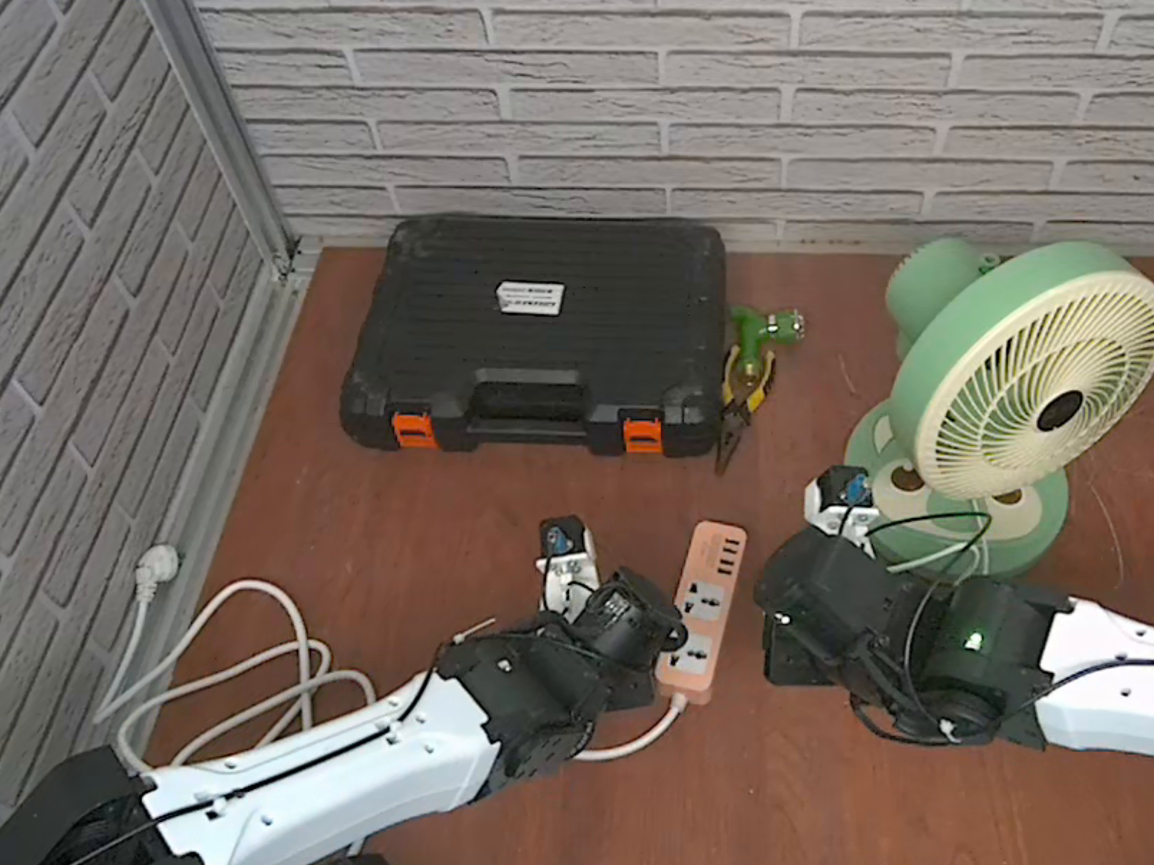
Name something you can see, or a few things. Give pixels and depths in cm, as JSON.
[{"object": "green hose nozzle", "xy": [784, 329], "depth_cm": 111.5}, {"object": "yellow black pliers", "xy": [737, 409], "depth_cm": 107.0}, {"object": "black tool case", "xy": [506, 333], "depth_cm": 105.5}]
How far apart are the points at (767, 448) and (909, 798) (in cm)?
36.0
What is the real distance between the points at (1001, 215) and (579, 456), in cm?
56.8
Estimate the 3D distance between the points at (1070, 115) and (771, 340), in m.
0.406
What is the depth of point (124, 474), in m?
0.962
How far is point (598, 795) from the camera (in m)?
0.846
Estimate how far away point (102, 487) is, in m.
0.927
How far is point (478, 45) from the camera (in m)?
1.058
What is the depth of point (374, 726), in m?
0.542
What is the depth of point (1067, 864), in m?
0.815
